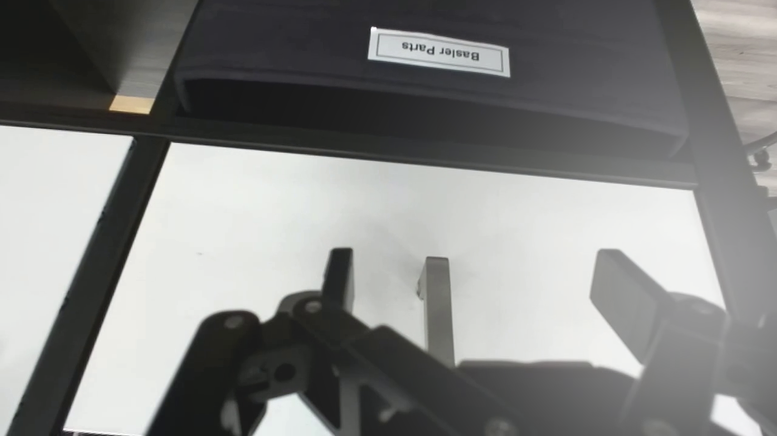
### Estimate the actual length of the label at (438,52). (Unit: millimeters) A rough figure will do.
90

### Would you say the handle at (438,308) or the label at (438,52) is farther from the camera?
label

